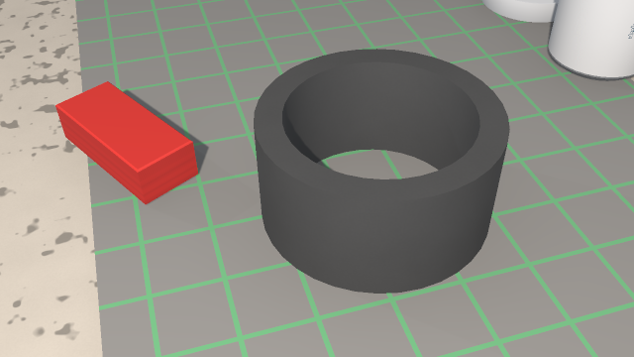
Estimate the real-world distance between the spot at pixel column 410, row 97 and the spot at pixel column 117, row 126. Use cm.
13.2
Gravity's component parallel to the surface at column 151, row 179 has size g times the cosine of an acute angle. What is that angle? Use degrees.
0
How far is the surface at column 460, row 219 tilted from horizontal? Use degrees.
90
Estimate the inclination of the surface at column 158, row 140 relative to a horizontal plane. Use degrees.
0
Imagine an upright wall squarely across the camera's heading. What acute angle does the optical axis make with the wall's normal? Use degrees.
41
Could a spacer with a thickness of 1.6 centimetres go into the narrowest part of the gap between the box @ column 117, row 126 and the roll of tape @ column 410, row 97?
Yes
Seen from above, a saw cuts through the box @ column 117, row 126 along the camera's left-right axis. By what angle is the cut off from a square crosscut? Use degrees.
44
